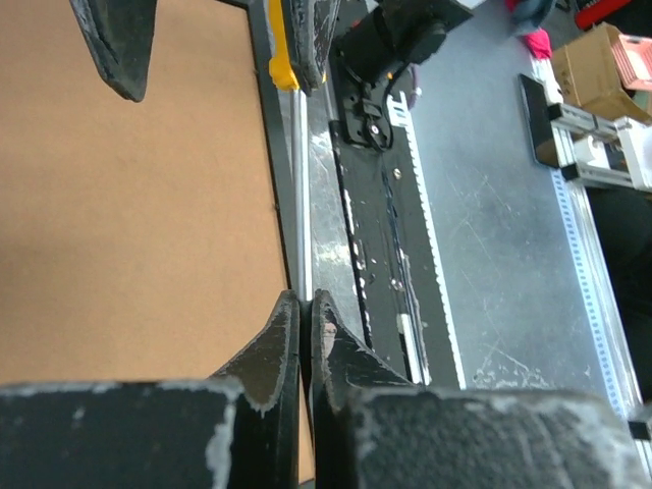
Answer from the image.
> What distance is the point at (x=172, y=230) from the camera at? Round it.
12 inches
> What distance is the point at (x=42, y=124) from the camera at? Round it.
11 inches
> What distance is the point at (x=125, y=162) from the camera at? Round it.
12 inches
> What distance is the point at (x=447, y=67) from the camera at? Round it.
25 inches
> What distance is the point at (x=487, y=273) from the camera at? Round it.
22 inches
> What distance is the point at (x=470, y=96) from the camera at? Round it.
25 inches
